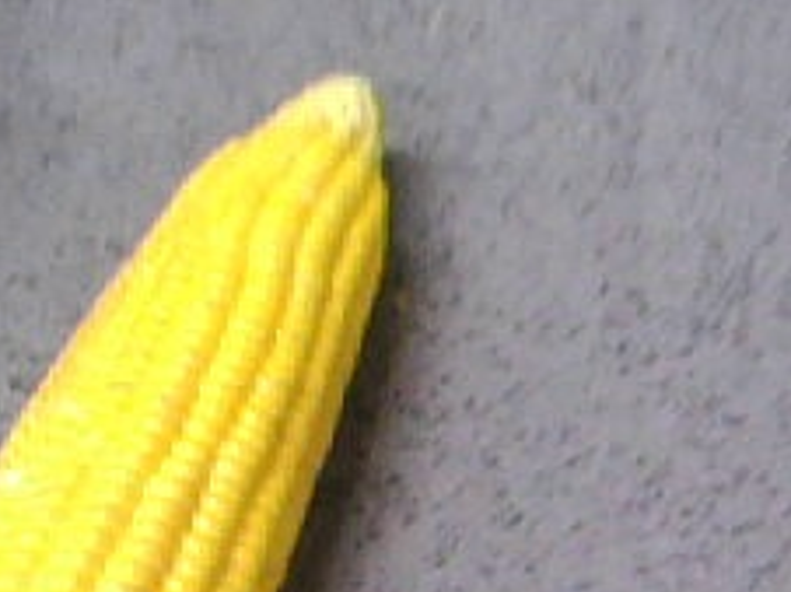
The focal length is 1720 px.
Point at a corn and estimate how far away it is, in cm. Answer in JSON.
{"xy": [117, 555], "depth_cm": 25.5}
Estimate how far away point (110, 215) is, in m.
0.376
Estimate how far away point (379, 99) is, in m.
0.404
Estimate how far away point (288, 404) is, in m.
0.289
